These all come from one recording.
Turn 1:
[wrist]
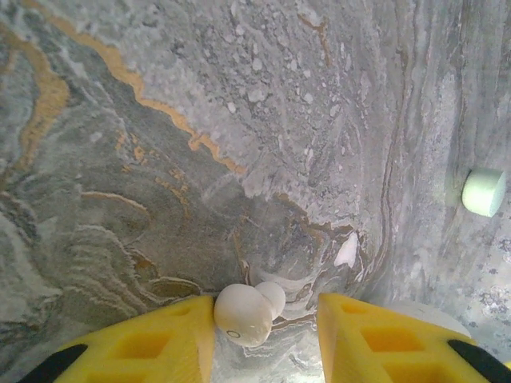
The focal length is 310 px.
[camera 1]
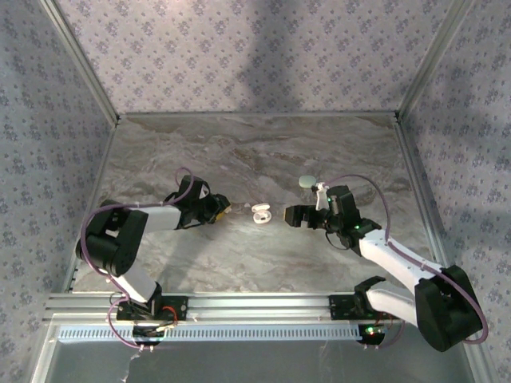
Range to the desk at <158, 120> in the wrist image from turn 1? 2.7 inches.
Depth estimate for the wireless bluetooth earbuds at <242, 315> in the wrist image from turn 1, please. 3.5 inches.
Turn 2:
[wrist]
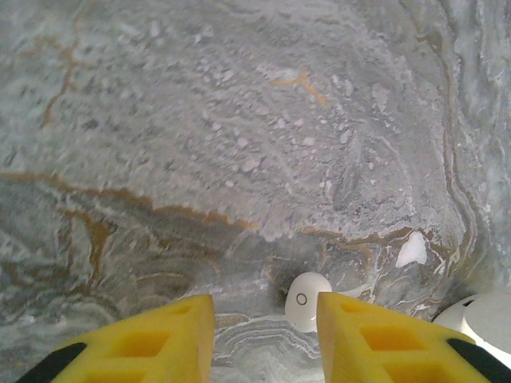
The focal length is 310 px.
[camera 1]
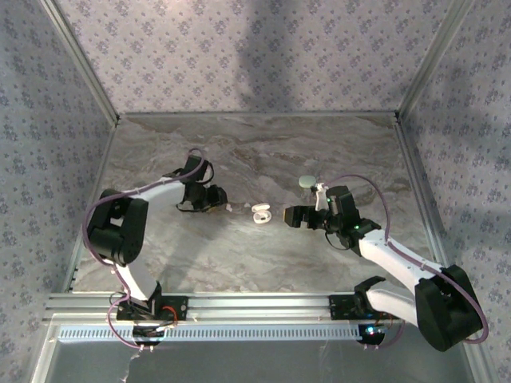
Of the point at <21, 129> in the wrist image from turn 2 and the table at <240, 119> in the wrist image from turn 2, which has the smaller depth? The point at <21, 129> in the wrist image from turn 2.
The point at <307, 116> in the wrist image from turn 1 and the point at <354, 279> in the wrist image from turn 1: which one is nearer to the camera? The point at <307, 116> in the wrist image from turn 1.
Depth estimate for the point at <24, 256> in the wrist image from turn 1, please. 2.2 inches.
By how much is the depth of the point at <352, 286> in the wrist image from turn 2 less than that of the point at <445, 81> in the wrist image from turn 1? 1.8 inches.
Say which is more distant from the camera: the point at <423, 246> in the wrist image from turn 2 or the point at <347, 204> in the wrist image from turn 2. The point at <423, 246> in the wrist image from turn 2.
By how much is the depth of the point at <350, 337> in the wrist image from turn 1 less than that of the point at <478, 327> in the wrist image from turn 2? 3.0 inches.
